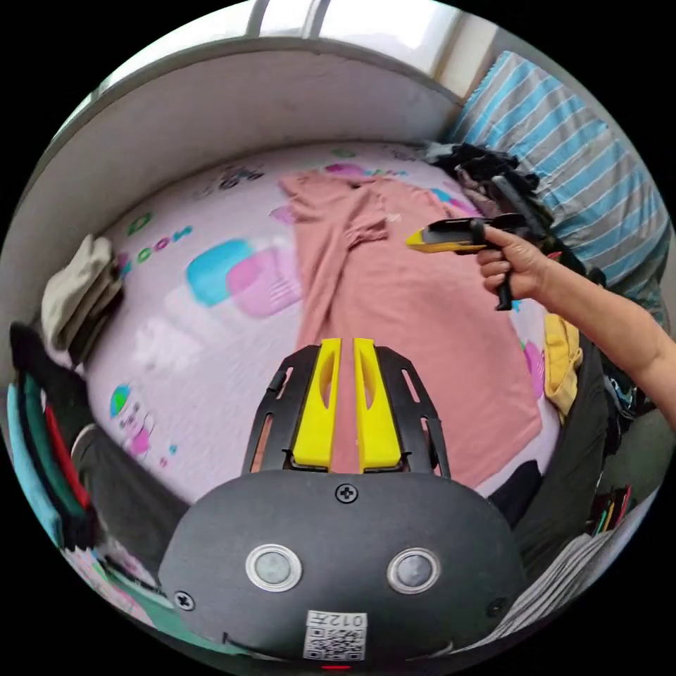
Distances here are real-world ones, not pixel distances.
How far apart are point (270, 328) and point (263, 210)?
0.30 metres

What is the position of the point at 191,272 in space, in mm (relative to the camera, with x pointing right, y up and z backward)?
(-281, 132, -290)

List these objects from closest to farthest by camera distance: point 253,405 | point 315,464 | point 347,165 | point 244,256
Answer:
point 315,464 → point 253,405 → point 244,256 → point 347,165

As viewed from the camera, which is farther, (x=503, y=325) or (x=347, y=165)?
(x=347, y=165)

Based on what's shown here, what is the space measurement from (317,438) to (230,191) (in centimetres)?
61.8

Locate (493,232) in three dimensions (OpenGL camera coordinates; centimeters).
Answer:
(17.9, 13.0, -17.0)

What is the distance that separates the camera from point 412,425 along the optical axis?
0.235ft

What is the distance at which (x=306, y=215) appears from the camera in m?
0.36

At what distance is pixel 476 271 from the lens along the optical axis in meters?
0.40

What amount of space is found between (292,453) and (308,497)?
0.02m

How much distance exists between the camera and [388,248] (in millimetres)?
375

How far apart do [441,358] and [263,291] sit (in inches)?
12.28

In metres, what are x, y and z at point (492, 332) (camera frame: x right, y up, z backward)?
(0.315, 0.022, -0.345)

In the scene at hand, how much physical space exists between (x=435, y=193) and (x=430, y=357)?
0.64m

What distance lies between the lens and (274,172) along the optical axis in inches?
17.32

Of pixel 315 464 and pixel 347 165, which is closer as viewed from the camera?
pixel 315 464

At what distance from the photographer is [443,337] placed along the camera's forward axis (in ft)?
1.05

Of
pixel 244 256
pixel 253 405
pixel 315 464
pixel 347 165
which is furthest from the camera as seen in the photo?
pixel 347 165

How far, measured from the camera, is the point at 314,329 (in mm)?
287

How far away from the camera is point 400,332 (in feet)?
1.01

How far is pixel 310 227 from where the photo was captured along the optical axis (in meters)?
0.35

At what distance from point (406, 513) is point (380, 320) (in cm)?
28.6

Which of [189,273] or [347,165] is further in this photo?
[347,165]
